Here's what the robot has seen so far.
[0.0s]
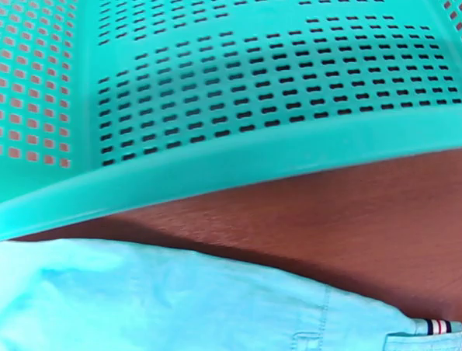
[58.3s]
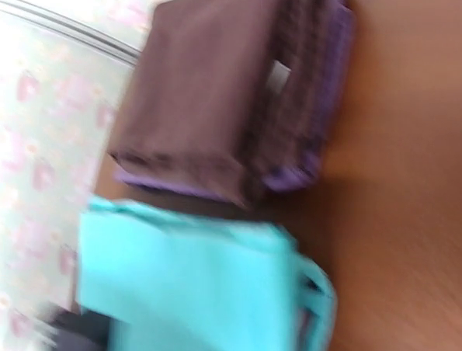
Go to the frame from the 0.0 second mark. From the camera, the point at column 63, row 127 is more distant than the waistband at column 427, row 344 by 4.7 cm.
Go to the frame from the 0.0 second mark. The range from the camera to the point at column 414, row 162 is 18.0 cm.
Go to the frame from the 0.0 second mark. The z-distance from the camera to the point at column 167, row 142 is 19.7 cm.
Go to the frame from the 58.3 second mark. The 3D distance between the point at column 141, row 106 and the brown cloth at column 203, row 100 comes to 18.0 cm.
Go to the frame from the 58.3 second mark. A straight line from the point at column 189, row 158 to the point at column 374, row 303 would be 16.3 cm long.
